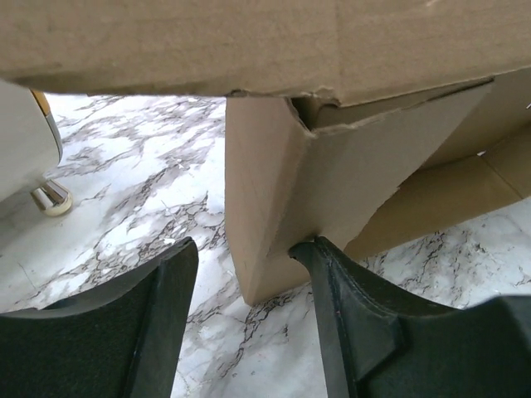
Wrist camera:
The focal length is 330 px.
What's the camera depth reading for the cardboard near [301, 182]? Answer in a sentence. The depth is 96 mm.
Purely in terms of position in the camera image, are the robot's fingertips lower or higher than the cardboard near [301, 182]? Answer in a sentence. The robot's fingertips are lower in the camera image.
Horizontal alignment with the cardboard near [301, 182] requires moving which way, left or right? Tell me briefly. Right, as far as I can tell.
